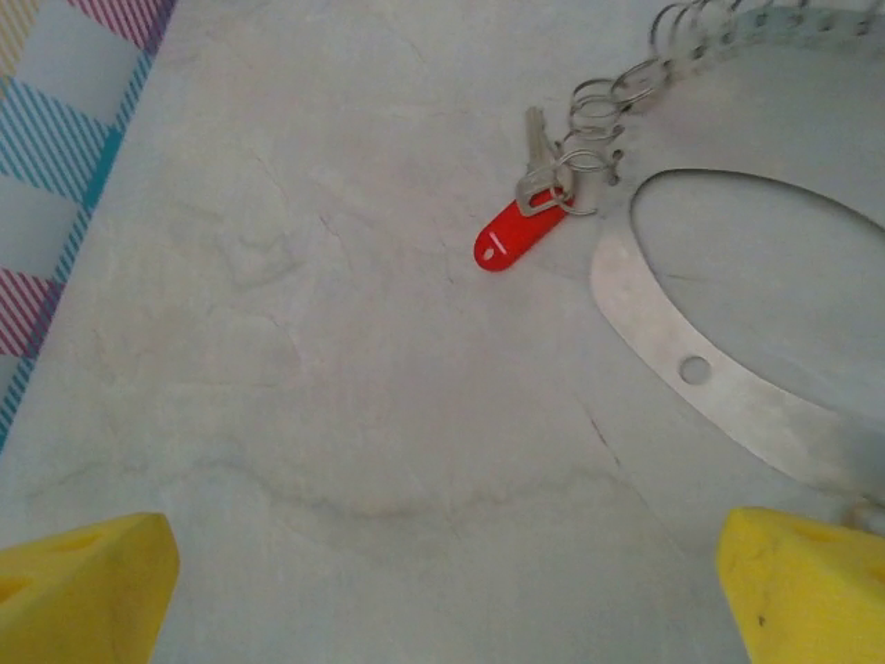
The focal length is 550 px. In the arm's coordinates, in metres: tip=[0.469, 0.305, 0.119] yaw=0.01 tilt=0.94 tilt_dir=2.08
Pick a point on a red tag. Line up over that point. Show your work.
Red tag: pixel (505, 238)
Where the gripper would land: (621, 526)
Offset right in the picture ~ -0.031 m
Offset up in the picture ~ 0.110 m
Picture right, in the arm's axes = (cos(yaw), sin(yaw)) = (cos(0.01), sin(0.01)) = (1.000, 0.010)
Picture up, in the arm's axes = (-sin(yaw), cos(yaw)) = (-0.010, 1.000)
Move = offset right * picture right + offset up * picture up = -0.031 * (1.000, 0.010) + 0.110 * (-0.010, 1.000) = (-0.032, 0.110) m
New position = tip + move = (0.469, 0.305) + (-0.032, 0.110) = (0.437, 0.415) m
Length of the move = sqrt((-0.032)**2 + 0.110**2) = 0.115 m
Lined up already (within 0.02 m)? 0.115 >= 0.02, so no
